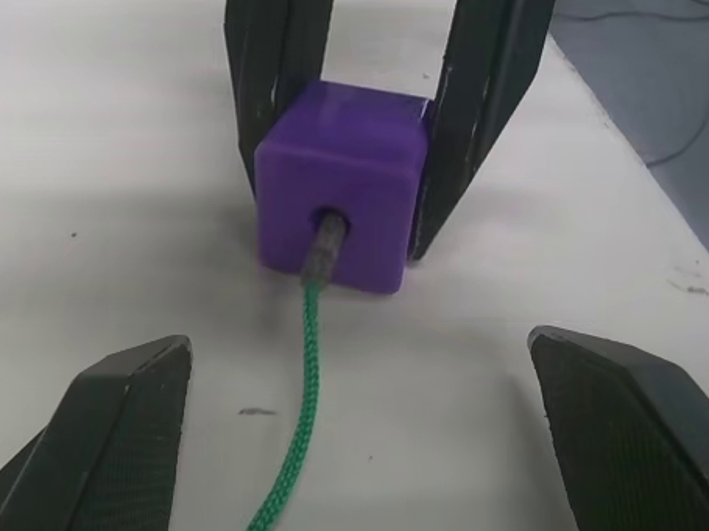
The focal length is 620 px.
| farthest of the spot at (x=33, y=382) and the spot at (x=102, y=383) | the spot at (x=33, y=382) |
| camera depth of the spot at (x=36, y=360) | 0.10 m |
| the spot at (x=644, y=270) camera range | 0.14 m |
